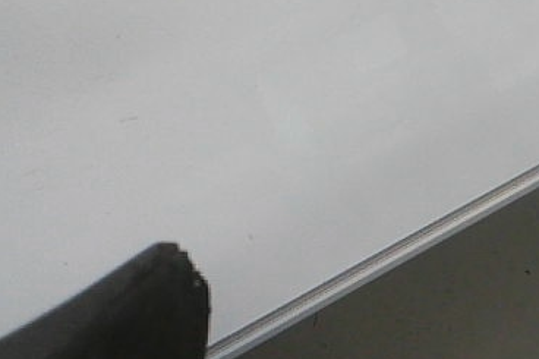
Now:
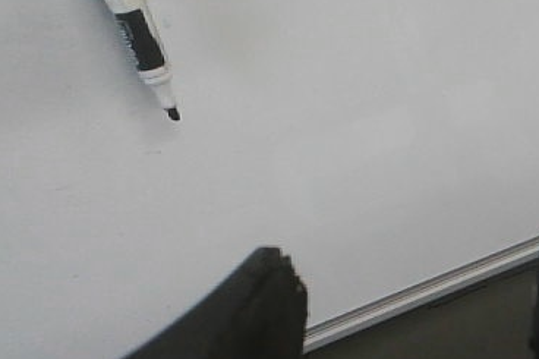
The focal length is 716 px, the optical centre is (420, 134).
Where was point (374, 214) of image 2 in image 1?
[384, 153]
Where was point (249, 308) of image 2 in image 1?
on the gripper
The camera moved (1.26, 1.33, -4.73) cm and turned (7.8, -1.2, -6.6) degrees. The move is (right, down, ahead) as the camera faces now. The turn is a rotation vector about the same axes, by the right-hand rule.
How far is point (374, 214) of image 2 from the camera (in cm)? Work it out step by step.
Match in image 1: (384, 153)
Lens distortion: small
Without the rotation = (384, 153) rotated by (-7.8, 1.2, 6.6) degrees = (391, 248)
Parallax in y = 248 − 214 = 34 px
Pixels from centre = 248 − 134 = 114 px
Depth = (focal length × move down − pixels from centre × move ahead) ÷ parallax = (716 × 1.33 − 114 × (-4.73)) ÷ 34 = (952.28 − (-539.22)) ÷ 34 = 1491.5 ÷ 34 = 43.9 cm
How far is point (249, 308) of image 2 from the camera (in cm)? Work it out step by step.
Match in image 1: it moves with the camera, so can't triangulate
Depth ≈ 9.9 cm
